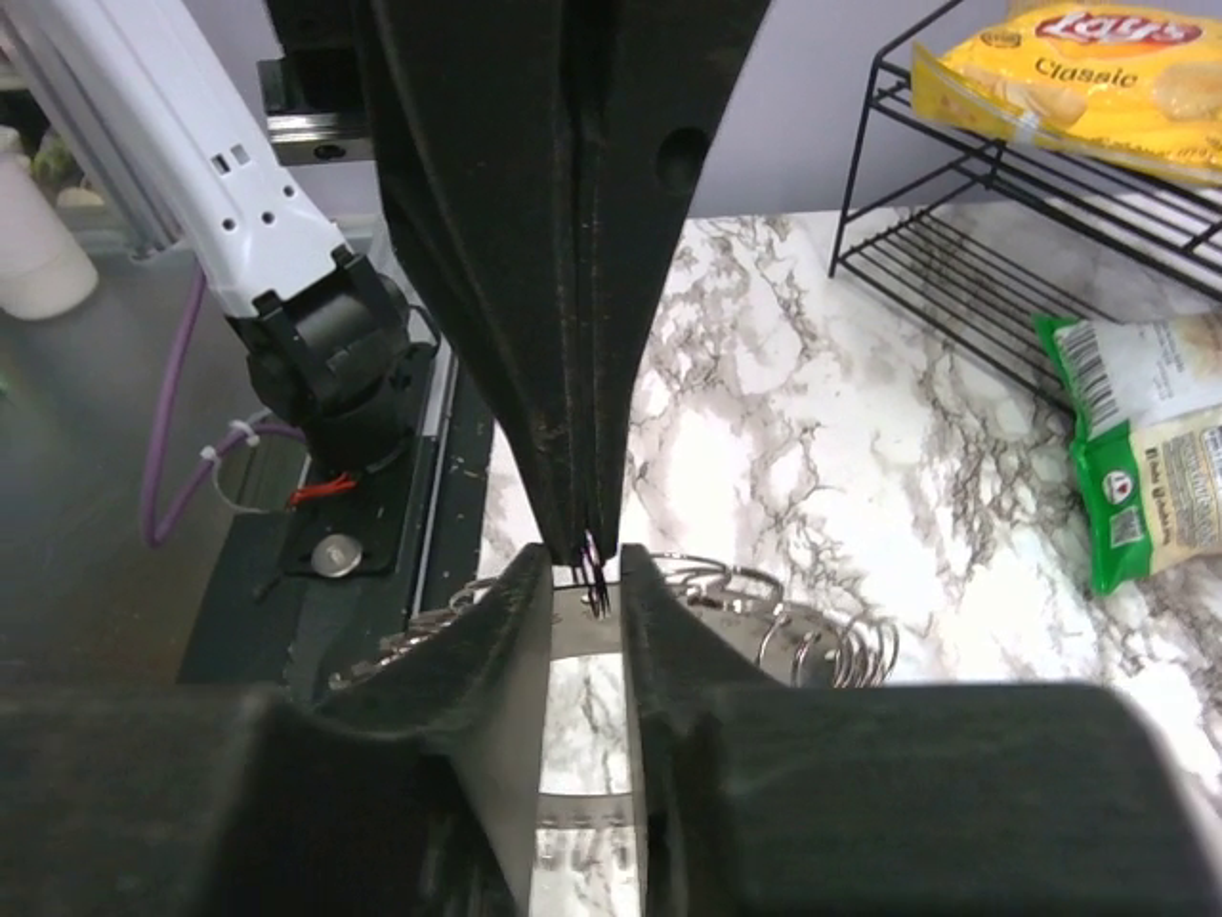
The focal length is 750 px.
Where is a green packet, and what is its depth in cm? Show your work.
Pixel: (1142, 383)
Endpoints: (1128, 324), (1131, 580)
Span in pixels = √((1131 - 1128)² + (580 - 324)²) = 256 px
Physical span ≈ 14.7 cm
Depth = focal length · physical span / span in pixels = 750 · 14.7 / 256 = 43.1 cm
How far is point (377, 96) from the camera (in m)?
0.11
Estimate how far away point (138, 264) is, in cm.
66.4
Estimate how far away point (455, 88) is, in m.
0.09
